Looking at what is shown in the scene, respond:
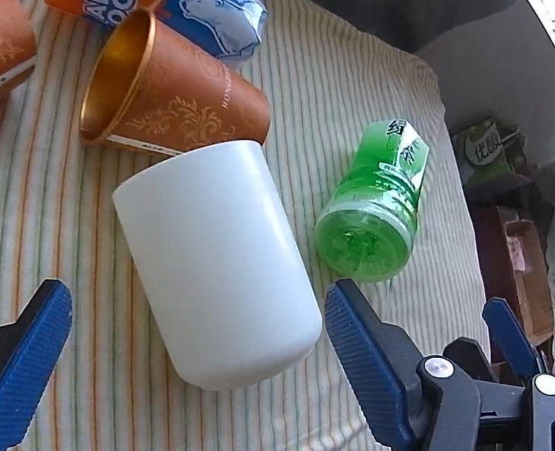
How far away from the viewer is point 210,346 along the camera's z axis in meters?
0.150

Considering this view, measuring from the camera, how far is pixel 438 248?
381 millimetres

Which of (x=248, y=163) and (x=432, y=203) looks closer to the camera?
(x=248, y=163)

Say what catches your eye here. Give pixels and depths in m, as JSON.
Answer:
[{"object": "plain white cup", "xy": [217, 261], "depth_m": 0.150}, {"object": "green bottle", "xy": [375, 214], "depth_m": 0.232}]

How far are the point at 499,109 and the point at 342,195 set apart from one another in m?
0.621

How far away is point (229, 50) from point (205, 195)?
0.101 metres

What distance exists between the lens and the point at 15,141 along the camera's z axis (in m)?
0.165

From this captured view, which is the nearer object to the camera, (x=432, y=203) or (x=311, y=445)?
(x=311, y=445)

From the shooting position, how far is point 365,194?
243 millimetres

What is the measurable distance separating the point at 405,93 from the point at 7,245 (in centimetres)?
40.3

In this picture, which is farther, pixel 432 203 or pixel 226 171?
pixel 432 203

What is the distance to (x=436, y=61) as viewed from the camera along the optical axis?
54.9 cm

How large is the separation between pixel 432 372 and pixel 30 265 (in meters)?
0.162

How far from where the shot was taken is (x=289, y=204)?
270 millimetres

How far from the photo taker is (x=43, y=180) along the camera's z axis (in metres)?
0.172

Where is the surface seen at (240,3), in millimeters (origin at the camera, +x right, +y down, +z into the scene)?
(-16, -121, 203)

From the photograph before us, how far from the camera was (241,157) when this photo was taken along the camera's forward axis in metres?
0.160

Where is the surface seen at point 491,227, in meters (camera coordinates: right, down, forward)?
(0.424, 0.015, 0.735)
